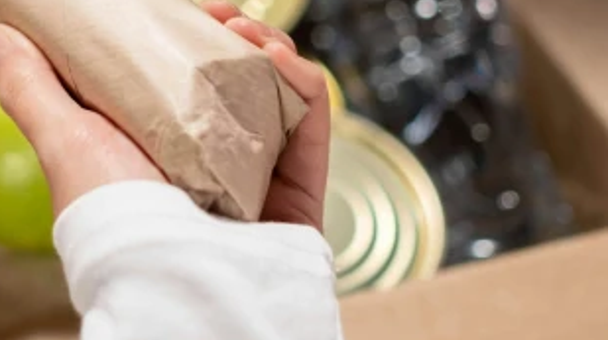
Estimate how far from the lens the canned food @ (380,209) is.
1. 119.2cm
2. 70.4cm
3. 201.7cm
2
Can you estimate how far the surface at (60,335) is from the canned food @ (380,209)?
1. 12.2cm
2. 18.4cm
1
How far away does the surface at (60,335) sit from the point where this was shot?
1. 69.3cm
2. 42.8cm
1
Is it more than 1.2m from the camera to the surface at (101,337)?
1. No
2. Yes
1
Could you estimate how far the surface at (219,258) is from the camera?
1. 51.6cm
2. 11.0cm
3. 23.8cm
1
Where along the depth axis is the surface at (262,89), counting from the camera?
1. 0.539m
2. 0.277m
1
